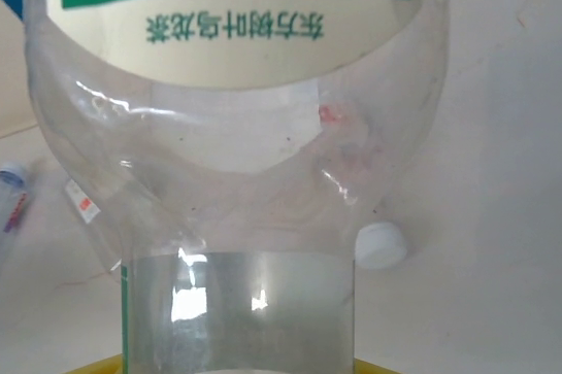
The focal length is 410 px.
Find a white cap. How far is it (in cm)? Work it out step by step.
Pixel: (382, 247)
Edges: (375, 224), (384, 268)
Apparent size = sqrt((384 - 375)**2 + (268 - 224)**2) = 45 px
True size ~ 3.0 cm
Distance from the camera = focal length * true size / apparent size = 410 * 3.0 / 45 = 27.3 cm
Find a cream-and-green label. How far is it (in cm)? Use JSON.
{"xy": [198, 34], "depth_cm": 5.9}
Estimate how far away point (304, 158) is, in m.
0.071
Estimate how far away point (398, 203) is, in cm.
30.8
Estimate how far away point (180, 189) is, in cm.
7.0
